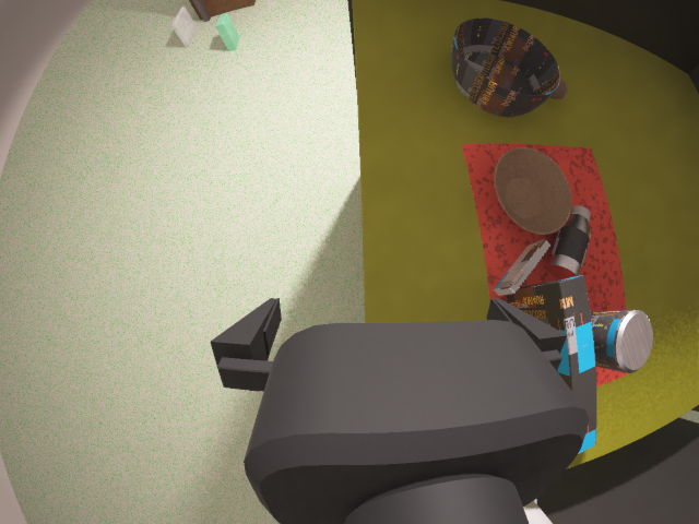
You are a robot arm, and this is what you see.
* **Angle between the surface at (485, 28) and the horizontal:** 86°
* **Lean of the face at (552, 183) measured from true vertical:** 40°
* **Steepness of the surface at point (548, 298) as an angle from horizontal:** 90°
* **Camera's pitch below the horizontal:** 80°
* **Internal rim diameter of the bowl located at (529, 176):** 11 cm
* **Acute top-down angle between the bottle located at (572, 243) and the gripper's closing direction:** 61°
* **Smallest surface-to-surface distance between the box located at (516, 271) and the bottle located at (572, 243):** 2 cm
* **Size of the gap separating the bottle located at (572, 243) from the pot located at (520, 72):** 15 cm
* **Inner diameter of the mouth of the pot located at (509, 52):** 16 cm
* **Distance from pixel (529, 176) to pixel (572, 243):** 11 cm
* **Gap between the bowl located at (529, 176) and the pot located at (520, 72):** 6 cm
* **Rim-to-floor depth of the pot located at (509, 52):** 7 cm
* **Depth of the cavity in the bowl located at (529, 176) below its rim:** 3 cm
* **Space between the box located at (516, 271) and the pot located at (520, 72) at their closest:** 18 cm
